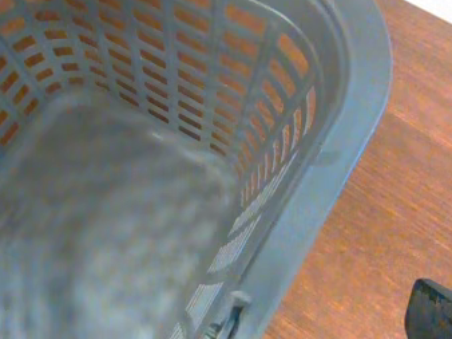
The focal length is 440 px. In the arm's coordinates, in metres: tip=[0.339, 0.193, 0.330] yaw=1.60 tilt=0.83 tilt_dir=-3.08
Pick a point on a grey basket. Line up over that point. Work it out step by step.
Grey basket: at (36, 62)
Spot straight below the gripper: (200, 312)
Gap right in the picture ≈ -0.166 m
Gap up in the picture ≈ 0.234 m
Picture right, in the arm's axes = (cos(yaw), sin(yaw)) = (cos(1.60), sin(1.60)) = (-0.029, 1.000)
Picture up, in the arm's axes = (-sin(yaw), cos(yaw)) = (-1.000, -0.029)
Move = gap right · picture right + gap up · picture up = -0.166 · (-0.029, 1.000) + 0.234 · (-1.000, -0.029) = (-0.229, -0.173) m
New position = tip + move = (0.339, 0.193) + (-0.229, -0.173) = (0.110, 0.020) m
Length of the move = √((-0.229)² + (-0.173)²) = 0.287 m
Already lined up (within 0.02 m)? 0.287 ≥ 0.02, so no
